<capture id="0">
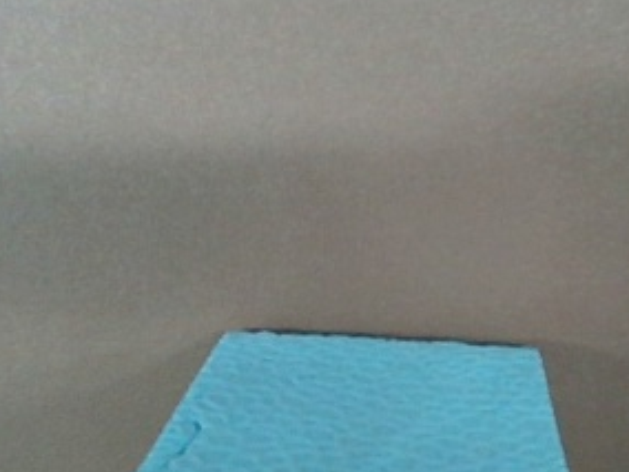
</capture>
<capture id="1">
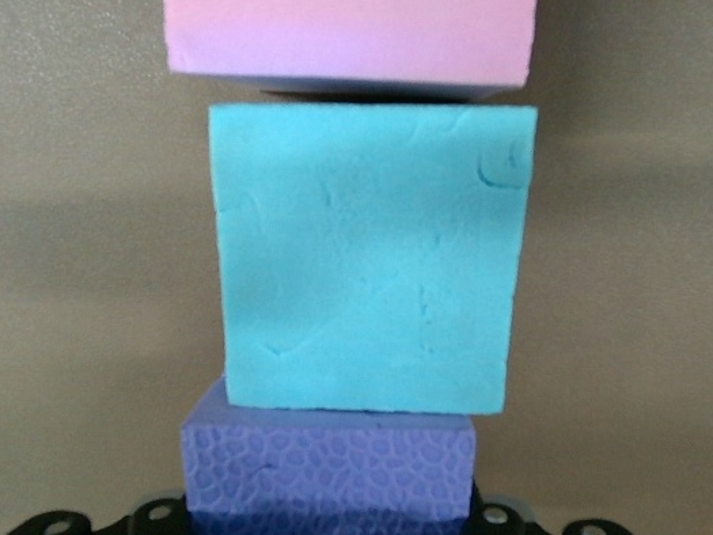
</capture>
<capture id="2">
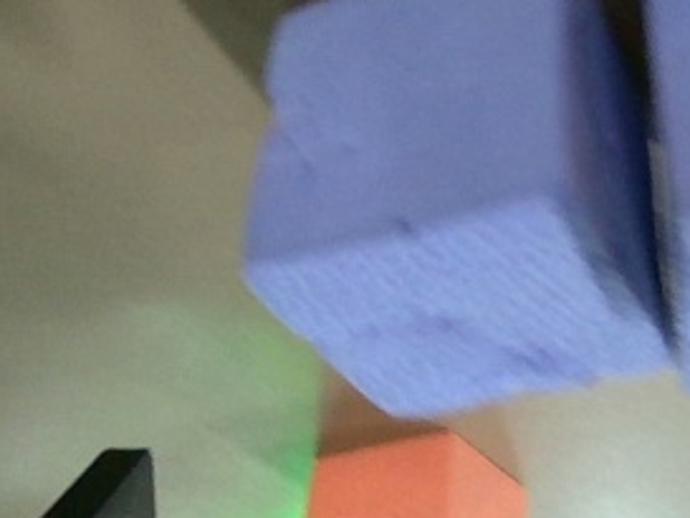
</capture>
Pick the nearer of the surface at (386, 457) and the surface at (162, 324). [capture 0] the surface at (386, 457)
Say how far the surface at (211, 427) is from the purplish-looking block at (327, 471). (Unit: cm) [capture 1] 2.5 cm
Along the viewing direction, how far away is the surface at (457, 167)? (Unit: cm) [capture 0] 15.5 cm
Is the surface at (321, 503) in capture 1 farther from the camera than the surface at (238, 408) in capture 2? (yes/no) no
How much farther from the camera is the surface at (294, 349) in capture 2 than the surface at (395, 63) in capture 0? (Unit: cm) 15.0 cm
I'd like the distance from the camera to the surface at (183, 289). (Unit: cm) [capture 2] 27.8 cm
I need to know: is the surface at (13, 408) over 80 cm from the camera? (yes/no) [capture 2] no
